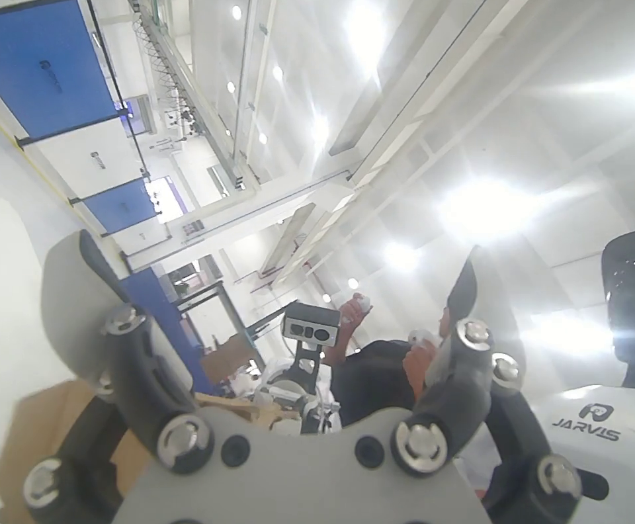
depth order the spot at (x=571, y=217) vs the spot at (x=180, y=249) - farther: spot at (x=180, y=249)
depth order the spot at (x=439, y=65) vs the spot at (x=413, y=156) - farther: spot at (x=413, y=156)
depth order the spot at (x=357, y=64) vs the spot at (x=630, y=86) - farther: spot at (x=357, y=64)
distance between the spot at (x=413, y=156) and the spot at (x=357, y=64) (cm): 186
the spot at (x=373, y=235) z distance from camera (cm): 685
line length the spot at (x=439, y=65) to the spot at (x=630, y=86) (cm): 218
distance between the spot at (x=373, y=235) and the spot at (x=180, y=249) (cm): 394
